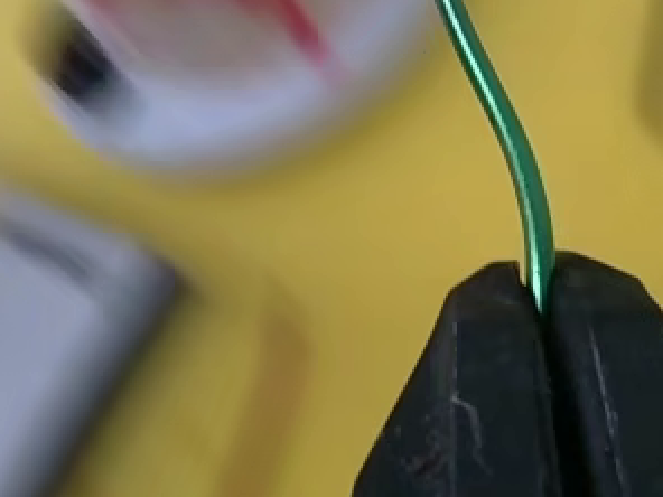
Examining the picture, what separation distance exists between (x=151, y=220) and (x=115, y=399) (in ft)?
0.16

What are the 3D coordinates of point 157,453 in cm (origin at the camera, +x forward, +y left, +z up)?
(19.9, 3.7, -4.4)

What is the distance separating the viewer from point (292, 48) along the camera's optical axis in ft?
0.69

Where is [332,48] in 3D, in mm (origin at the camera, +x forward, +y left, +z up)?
(209, -1, 48)

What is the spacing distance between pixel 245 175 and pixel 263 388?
0.06 metres

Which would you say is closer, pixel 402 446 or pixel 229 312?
pixel 402 446

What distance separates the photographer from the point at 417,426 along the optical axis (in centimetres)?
7.0

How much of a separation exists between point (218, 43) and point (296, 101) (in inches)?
0.90

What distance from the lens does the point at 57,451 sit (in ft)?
0.68

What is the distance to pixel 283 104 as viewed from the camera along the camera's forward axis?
216 millimetres

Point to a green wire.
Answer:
(475, 39)

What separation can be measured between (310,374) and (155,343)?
4.2cm

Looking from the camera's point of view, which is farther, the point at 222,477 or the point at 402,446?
the point at 222,477

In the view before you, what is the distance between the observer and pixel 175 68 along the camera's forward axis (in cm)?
21.8

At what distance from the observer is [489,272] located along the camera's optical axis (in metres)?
0.09

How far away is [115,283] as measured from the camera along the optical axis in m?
0.22

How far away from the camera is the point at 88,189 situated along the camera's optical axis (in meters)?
0.25

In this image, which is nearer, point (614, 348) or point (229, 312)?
point (614, 348)
